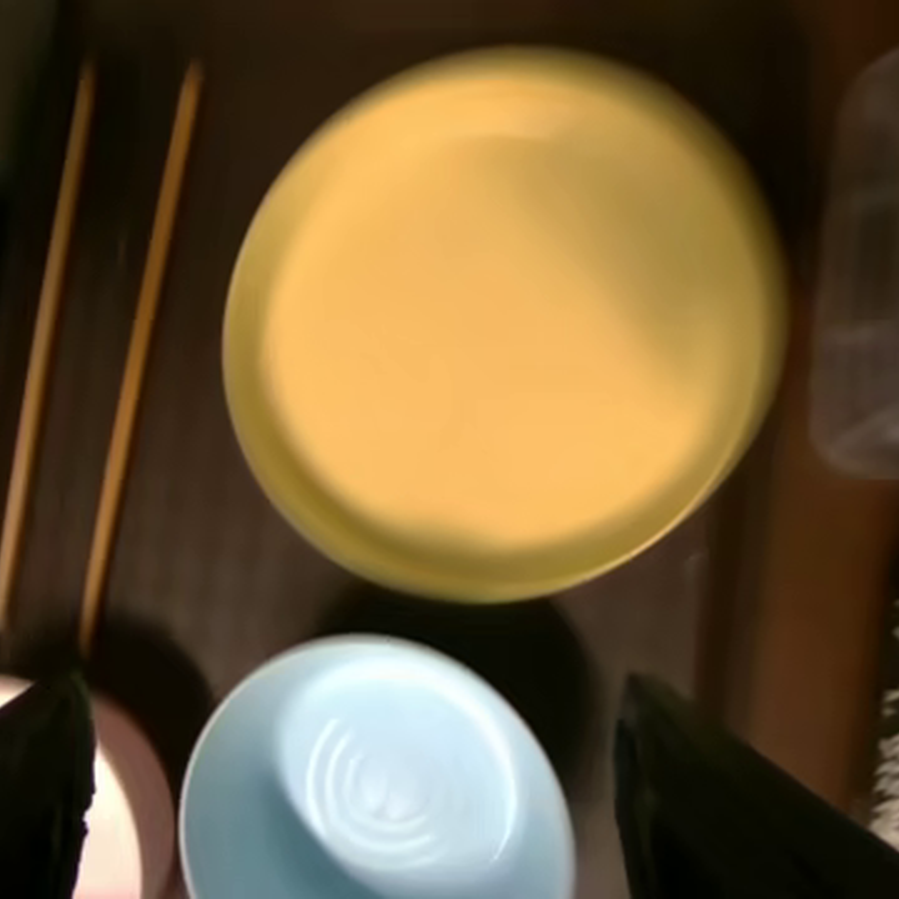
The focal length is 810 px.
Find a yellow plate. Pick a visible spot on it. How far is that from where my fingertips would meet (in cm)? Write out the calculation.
Where the fingertips would meet: at (340, 743), depth ≈ 9.5 cm
Yellow plate: at (503, 338), depth ≈ 29.0 cm
Forward = object depth − fingertip depth = 29.0 − 9.5 = 19.5 cm
Right of the fingertips ≈ 5.8 cm
Down from the fingertips ≈ -7.3 cm
Straight-line distance = √(forward² + right² + down²) = √(19.5² + 5.8² + (-7.3)²) = 21.6 cm
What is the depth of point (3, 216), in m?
0.35
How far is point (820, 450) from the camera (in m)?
0.26
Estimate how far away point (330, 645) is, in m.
0.26
